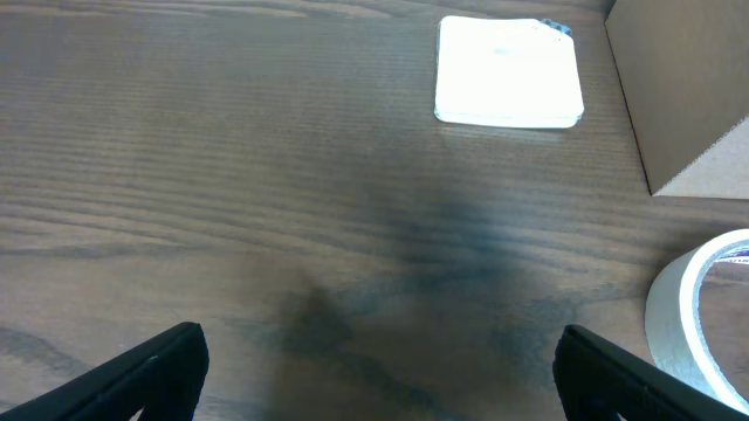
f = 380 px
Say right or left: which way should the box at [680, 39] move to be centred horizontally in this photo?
Left.
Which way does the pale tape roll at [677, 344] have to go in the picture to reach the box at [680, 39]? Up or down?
Up.
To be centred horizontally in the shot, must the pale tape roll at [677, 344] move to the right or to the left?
Left.
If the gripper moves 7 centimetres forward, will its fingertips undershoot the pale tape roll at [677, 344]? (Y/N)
N.
